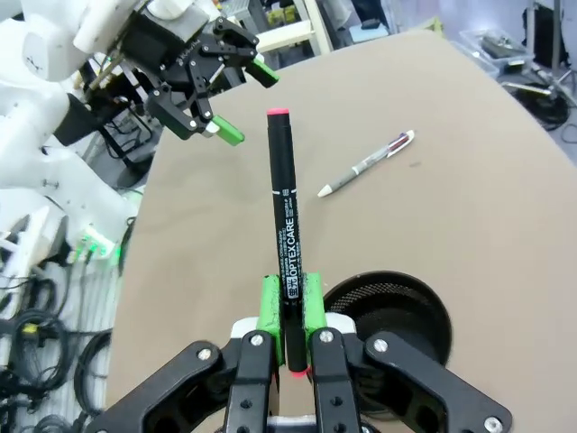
In terms of distance to the camera, which is greater: the point at x=434, y=388 or the pen at x=284, y=207? -> The pen at x=284, y=207
Work out how far the point at x=398, y=101 is from the camera's viewpoint. In centimetres, please. No need to be exact. -> 42 cm
Is the point at x=165, y=13 at less than 11 cm from the camera? Return a boolean. -> False
Please tell me whether the point at x=364, y=180 or the point at x=325, y=85 is farther from the camera. -> The point at x=325, y=85
Estimate the real-world distance between the point at x=325, y=85 and the pen at x=284, y=207. In centimetres, please. No need to be exact. -> 45 cm
What's the distance from my viewpoint to the point at x=433, y=36, in centimetres? No need to be exact. -> 51 cm
Say whether the point at x=416, y=62 is located less than 100 cm from the camera that shot this. Return a boolean. -> True
Estimate the true distance between the point at x=416, y=62 and the point at x=433, y=36. In centimetres, please. No need to be exact. -> 11 cm
